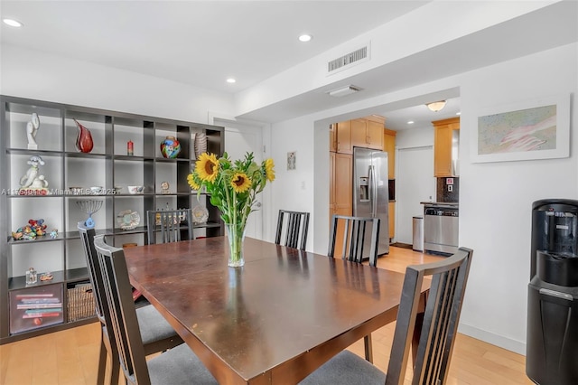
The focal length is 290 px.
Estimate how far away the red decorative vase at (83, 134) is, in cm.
281.8
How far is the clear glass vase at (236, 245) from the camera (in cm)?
161.7
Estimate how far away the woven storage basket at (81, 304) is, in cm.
268.6
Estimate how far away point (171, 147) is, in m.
3.385
